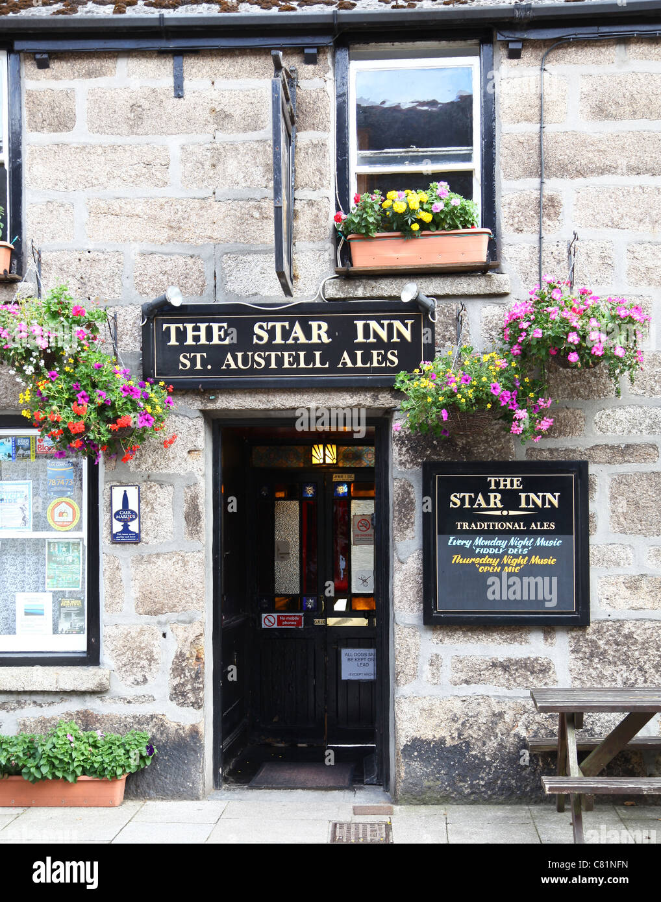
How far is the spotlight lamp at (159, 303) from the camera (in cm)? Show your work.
Edges: (142, 314), (182, 292)
Physical size ≈ 29.1 cm
Apparent size = √((182 − 142)² + (314 − 292)²) = 46 px
Focal length ≈ 800 px
Depth = focal length × physical size ÷ apparent size = 800 × 29.1 ÷ 46 = 506.1 cm
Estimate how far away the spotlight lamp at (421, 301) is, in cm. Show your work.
Edges: (400, 294), (437, 318)
Physical size ≈ 27.8 cm
Apparent size = √((437 − 400)² + (318 − 294)²) = 44 px
Depth = focal length × physical size ÷ apparent size = 800 × 27.8 ÷ 44 = 505.5 cm
